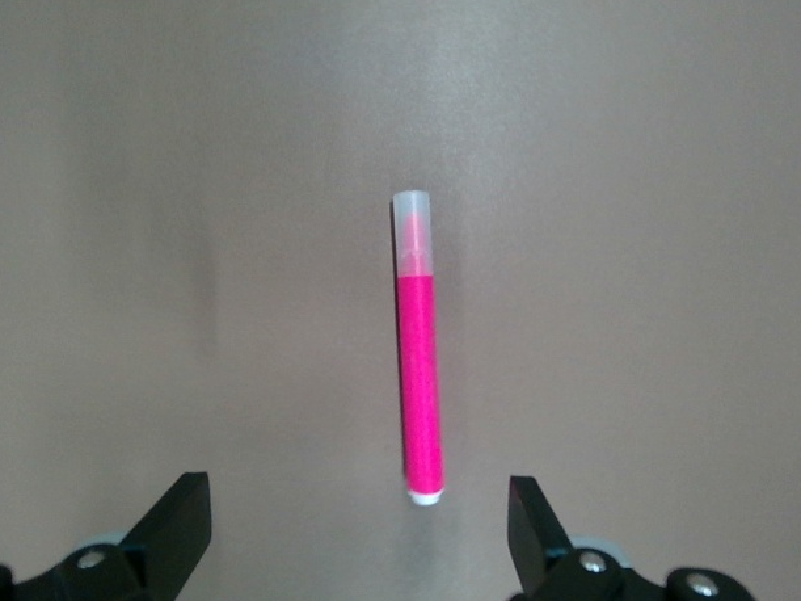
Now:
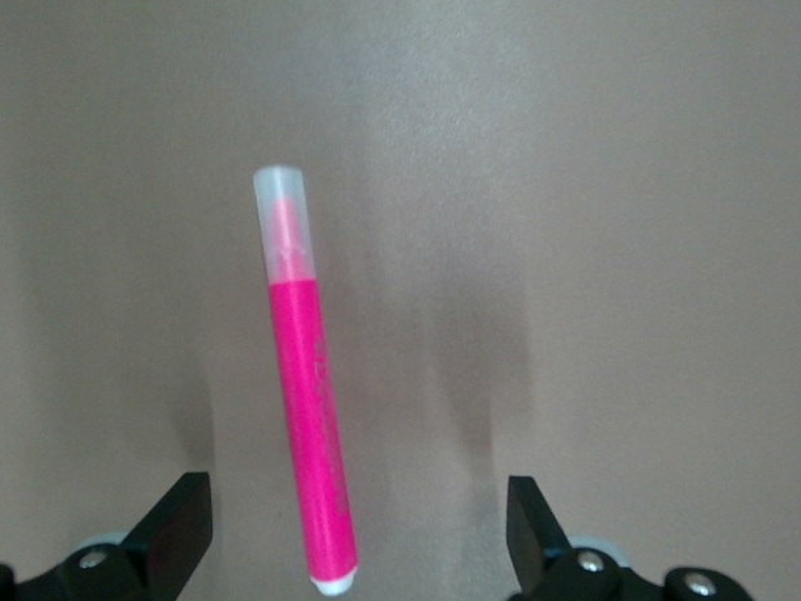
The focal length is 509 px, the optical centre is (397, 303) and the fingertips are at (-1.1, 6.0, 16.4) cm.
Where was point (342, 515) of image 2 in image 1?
[437, 450]
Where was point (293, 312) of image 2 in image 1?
[417, 299]
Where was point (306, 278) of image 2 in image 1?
[427, 274]
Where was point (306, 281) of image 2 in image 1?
[427, 276]
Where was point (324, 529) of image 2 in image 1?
[425, 458]
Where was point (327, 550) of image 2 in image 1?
[426, 473]
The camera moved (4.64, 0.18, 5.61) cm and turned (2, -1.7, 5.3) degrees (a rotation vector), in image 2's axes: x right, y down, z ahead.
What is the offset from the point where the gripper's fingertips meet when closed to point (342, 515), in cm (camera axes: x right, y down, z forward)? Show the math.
In image 1: (437, 450)
Lens distortion: small
With the camera's turn undone = (437, 450) rotated by (-2, 1.7, -5.3) degrees = (467, 465)
Shift in x = 467 - 342 = 125 px
Pixels from centre = 467 - 397 = 70 px
Depth = (focal length * move right - pixels from centre * move ahead) / shift = (509 * 4.64 - 70 * 5.61) / 125 = (2361.76 - 392.7) / 125 = 1969.06 / 125 = 15.8 cm
Right of the camera = (x - centre x) * depth / focal length = (342 - 397) * 15.8 / 509 = -1.7 cm
Down from the camera = (y - centre y) * depth / focal length = (515 - 303) * 15.8 / 509 = 6.6 cm
Offset = (right, down, depth) - fingertips = (-1.7, 6.6, 15.8) - (-1.1, 6.0, 16.4) = (-0.6, 0.6, -0.6) cm
Between the fingers? yes
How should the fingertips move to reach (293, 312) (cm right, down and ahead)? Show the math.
In image 1: (417, 299)
Lens distortion: small
With the camera's turn undone = (417, 299) rotated by (-2, 1.7, -5.3) degrees = (433, 314)
Shift in x = 433 - 293 = 140 px
Pixels from centre = 433 - 397 = 36 px
Depth = (focal length * move right - pixels from centre * move ahead) / shift = (509 * 4.64 - 36 * 5.61) / 140 = (2361.76 - 201.96) / 140 = 2159.8 / 140 = 15.4 cm
Right of the camera = (x - centre x) * depth / focal length = (293 - 397) * 15.4 / 509 = -3.1 cm
Down from the camera = (y - centre y) * depth / focal length = (312 - 303) * 15.4 / 509 = 0.3 cm
Offset = (right, down, depth) - fingertips = (-3.1, 0.3, 15.4) - (-1.1, 6.0, 16.4) = (-2.0, -5.7, -1.0) cm
Between the fingers? no
